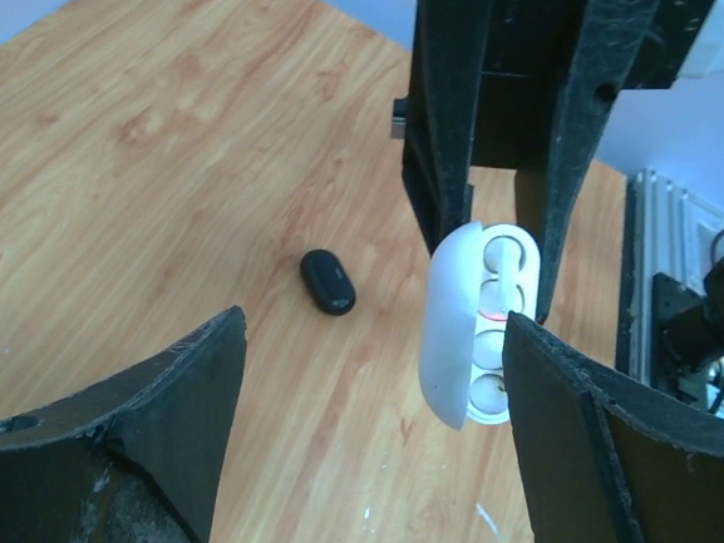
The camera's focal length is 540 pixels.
[request] How much farther forward along the gripper's pointing direction is the white charging case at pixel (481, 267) than the fingertips? (in mm) No need to be exact.
[reply] Approx. 22 millimeters
[request] Find the left/right offset of the white charging case relative to the tips of the gripper. (in mm) No need to be exact.
[reply] Right 33 millimeters
